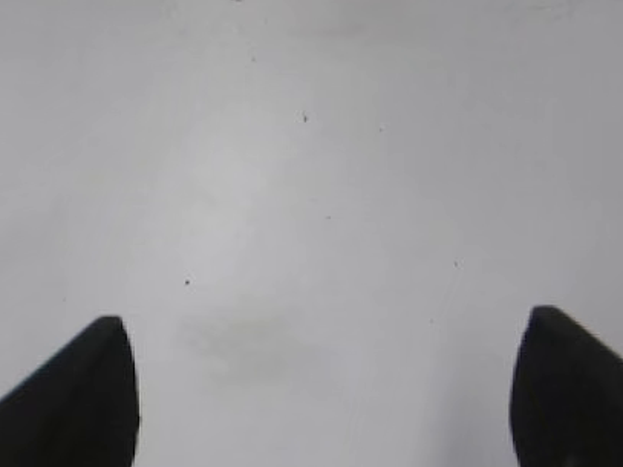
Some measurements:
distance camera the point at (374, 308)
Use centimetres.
32.6 centimetres.
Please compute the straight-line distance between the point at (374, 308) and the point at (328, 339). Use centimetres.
2.4 centimetres.
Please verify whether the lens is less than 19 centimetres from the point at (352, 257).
No.
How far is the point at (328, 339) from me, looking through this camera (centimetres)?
32.7 centimetres.
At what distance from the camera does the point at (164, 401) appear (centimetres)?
33.4 centimetres.
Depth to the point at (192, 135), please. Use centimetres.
34.7 centimetres.
